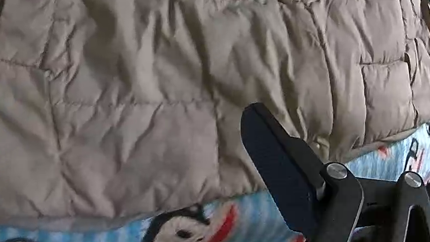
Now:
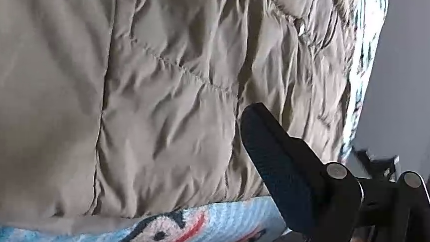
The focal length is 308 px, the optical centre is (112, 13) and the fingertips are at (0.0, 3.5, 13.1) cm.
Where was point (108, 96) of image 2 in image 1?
[59, 142]
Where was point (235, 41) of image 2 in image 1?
[180, 58]
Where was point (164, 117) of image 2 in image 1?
[113, 143]
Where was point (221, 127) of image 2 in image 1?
[188, 136]
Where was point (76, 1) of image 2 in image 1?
[21, 96]
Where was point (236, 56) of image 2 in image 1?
[189, 70]
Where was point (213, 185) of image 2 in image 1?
[193, 185]
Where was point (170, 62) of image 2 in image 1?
[106, 104]
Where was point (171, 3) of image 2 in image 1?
[95, 63]
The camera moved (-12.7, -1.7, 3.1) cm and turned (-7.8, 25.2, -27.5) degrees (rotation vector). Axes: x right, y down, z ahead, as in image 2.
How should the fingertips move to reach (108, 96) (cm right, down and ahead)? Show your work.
Match in image 1: (59, 142)
Lens distortion: large, but it mostly cancels out here
Corrected for the turn = (59, 142) rotated by (7.8, -25.2, 27.5) degrees = (-151, 38)
Parallax in x = -151 − 108 = -259 px
Pixels from centre = -151 − 112 = -263 px
Depth = (focal length × move right − pixels from centre × move ahead) / parallax = (308 × (-12.7) − (-263) × 3.1) / (-259) = (-3911.6 − (-815.3)) / (-259) = -3096.3 / (-259) = 12.0 cm
Right of the camera = (x − centre x) × depth / focal length = (108 − 112) × 12.0 / 308 = -0.2 cm
Down from the camera = (y − centre y) × depth / focal length = (96 − 13) × 12.0 / 308 = 3.2 cm
From the fingertips = (right, down, depth) − fingertips = (-0.2, 3.2, 12.0) − (0.0, 3.5, 13.1) = (-0.2, -0.3, -1.1) cm
Would the fingertips close on that exact spot? yes
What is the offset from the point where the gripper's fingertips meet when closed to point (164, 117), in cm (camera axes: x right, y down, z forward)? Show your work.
Match in image 1: (113, 143)
Lens distortion: small
Corrected for the turn = (113, 143) rotated by (7.8, -25.2, 27.5) degrees = (-82, 62)
Parallax in x = -82 − 164 = -246 px
Pixels from centre = -82 − 112 = -194 px
Depth = (focal length × move right − pixels from centre × move ahead) / parallax = (308 × (-12.7) − (-194) × 3.1) / (-246) = (-3911.6 − (-601.4)) / (-246) = -3310.2 / (-246) = 13.5 cm
Right of the camera ≈ 2.4 cm
Down from the camera ≈ 4.8 cm
From the fingertips = (right, down, depth) − fingertips = (2.4, 4.8, 13.5) − (0.0, 3.5, 13.1) = (2.4, 1.3, 0.4) cm
Would the fingertips close on that exact spot? maybe
